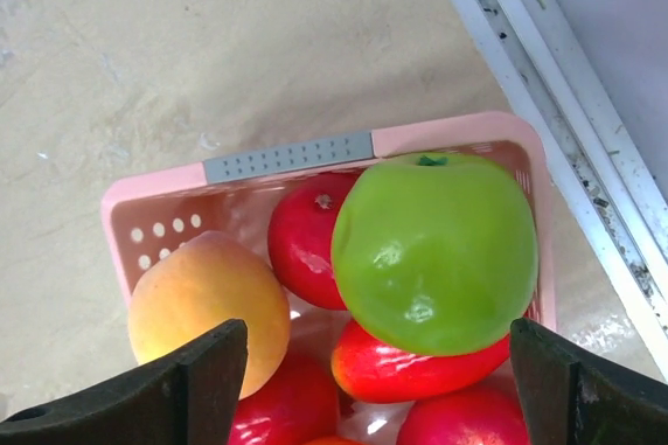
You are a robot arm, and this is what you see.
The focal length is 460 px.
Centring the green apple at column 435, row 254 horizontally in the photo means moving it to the left.
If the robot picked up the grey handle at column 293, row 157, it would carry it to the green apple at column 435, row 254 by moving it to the right in the frame.
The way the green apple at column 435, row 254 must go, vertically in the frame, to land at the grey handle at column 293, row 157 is up.
